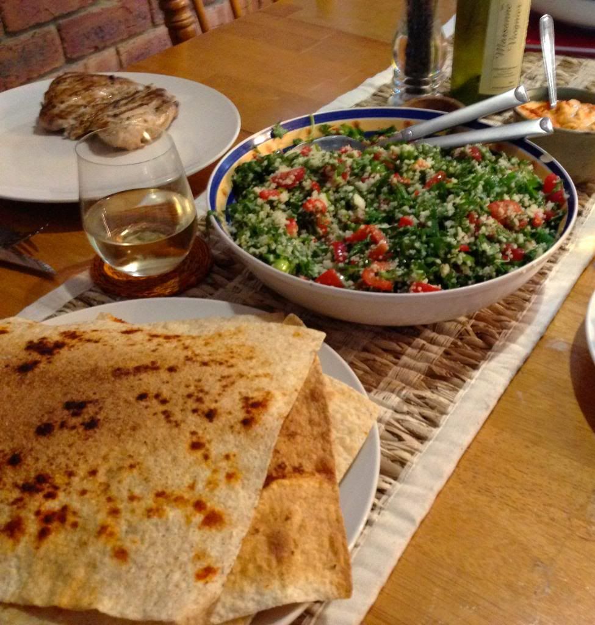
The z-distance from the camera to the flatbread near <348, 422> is 62.5 centimetres.
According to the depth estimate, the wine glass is 78.2 centimetres from the camera.
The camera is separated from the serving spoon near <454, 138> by 83.4 centimetres.
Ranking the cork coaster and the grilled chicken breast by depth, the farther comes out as the grilled chicken breast.
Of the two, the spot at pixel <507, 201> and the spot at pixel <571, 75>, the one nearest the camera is the spot at pixel <507, 201>.
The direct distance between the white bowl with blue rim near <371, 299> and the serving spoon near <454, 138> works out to 23.3 centimetres.
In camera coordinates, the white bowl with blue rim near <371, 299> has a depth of 67.0 centimetres.
